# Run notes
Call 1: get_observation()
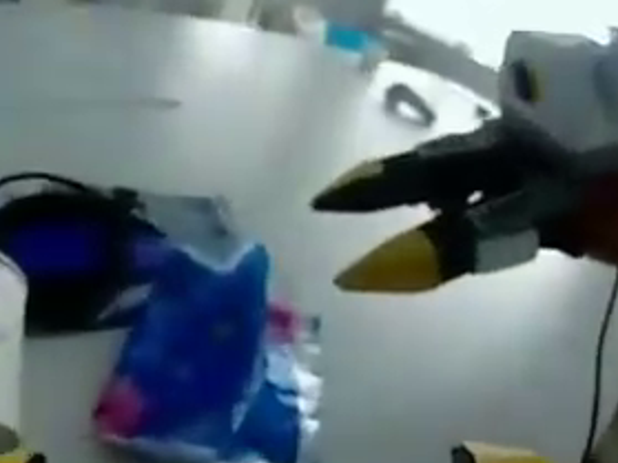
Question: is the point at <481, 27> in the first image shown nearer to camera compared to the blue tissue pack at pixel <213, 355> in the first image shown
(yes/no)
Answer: no

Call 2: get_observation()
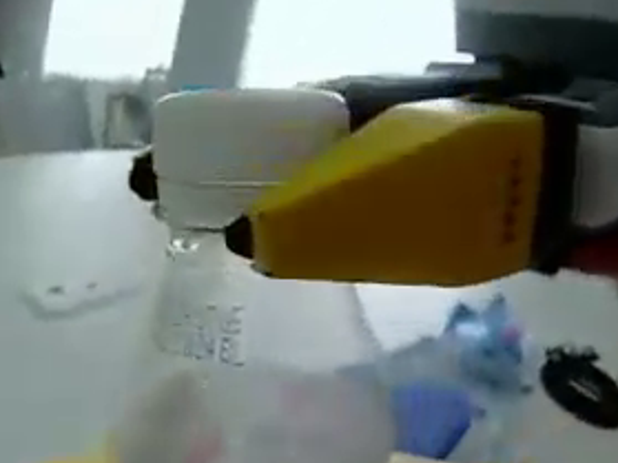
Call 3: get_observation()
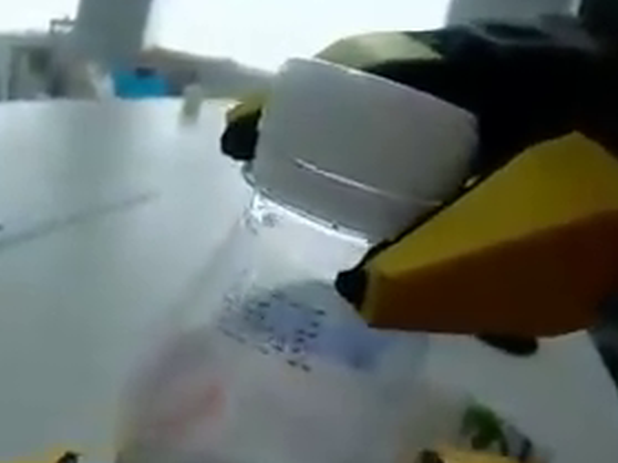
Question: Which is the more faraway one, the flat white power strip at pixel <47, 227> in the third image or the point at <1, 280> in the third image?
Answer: the flat white power strip at pixel <47, 227> in the third image

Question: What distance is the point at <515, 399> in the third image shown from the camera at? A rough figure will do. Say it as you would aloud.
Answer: three hundred thirty-five millimetres

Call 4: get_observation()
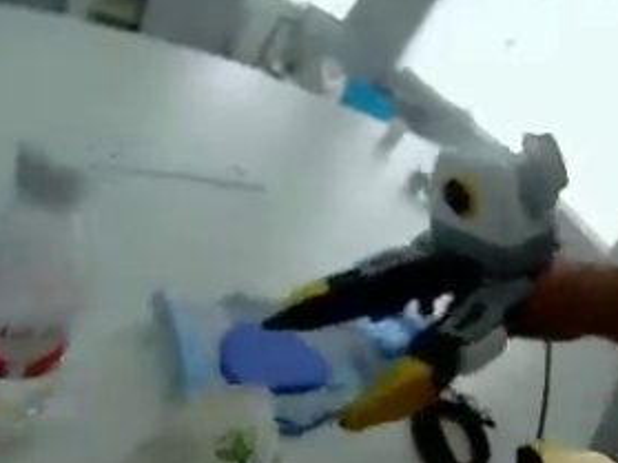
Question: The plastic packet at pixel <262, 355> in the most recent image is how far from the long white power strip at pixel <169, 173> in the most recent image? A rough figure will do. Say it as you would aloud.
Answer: two hundred seventy-eight millimetres

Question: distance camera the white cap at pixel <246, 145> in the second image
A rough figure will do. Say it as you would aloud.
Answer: seventy-three millimetres

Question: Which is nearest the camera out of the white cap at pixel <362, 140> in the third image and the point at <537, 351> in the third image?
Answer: the white cap at pixel <362, 140> in the third image

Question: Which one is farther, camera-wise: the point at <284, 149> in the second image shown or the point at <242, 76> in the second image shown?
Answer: the point at <242, 76> in the second image shown

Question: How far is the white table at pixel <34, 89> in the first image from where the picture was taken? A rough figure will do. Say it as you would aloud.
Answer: four hundred sixty-two millimetres

